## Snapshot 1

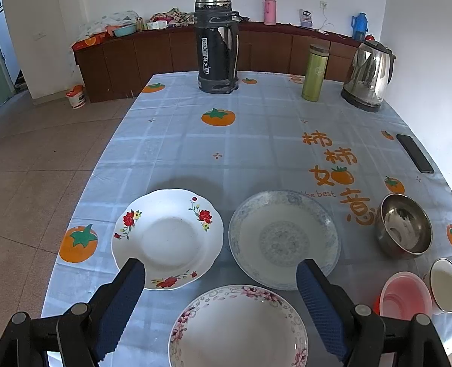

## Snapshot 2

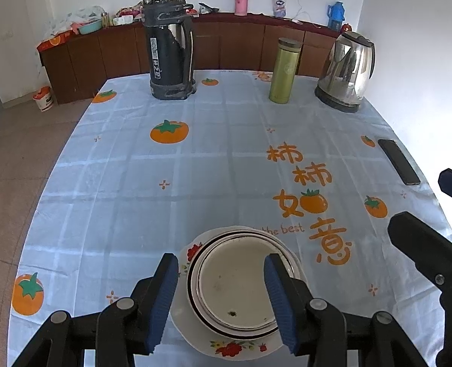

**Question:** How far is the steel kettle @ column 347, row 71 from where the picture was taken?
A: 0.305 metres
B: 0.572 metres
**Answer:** B: 0.572 metres

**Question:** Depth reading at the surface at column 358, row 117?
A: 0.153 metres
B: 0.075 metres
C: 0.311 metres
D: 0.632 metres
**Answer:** D: 0.632 metres

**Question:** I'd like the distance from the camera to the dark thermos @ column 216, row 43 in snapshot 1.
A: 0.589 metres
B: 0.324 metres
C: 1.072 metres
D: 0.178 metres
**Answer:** A: 0.589 metres

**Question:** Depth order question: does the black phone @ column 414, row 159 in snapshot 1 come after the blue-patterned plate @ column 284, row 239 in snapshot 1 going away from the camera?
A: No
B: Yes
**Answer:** B: Yes

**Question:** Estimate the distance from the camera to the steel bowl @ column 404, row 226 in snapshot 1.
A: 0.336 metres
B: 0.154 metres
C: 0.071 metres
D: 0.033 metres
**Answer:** A: 0.336 metres

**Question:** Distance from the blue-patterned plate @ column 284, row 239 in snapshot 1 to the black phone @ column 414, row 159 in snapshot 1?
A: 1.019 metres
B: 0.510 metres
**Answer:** B: 0.510 metres

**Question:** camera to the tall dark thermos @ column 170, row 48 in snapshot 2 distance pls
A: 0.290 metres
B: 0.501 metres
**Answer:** B: 0.501 metres

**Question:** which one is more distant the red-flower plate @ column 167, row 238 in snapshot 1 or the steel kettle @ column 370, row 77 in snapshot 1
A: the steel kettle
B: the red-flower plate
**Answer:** A: the steel kettle

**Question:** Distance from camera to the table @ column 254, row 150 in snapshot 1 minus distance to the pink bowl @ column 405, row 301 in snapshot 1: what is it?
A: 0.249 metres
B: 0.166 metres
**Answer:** A: 0.249 metres

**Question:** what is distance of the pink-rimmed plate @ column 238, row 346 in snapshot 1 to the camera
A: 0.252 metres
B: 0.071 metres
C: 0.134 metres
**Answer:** A: 0.252 metres

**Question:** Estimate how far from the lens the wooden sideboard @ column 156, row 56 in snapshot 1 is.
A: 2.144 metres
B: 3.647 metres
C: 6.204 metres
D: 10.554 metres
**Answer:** A: 2.144 metres

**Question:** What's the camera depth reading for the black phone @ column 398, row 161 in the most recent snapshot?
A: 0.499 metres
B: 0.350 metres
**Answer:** A: 0.499 metres

